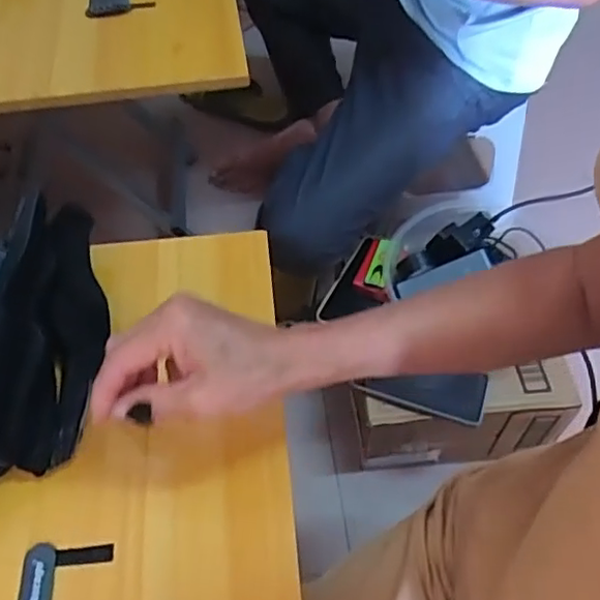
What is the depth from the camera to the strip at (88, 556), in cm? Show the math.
Edges: (55, 559), (114, 552)
True size parallel to the image plane ≈ 3.6 cm
Apparent size = √((114 − 55)² + (559 − 552)²) = 59 px
Focal length ≈ 620 px
Distance from the camera = focal length × true size / apparent size = 620 × 3.6 / 59 = 37.8 cm
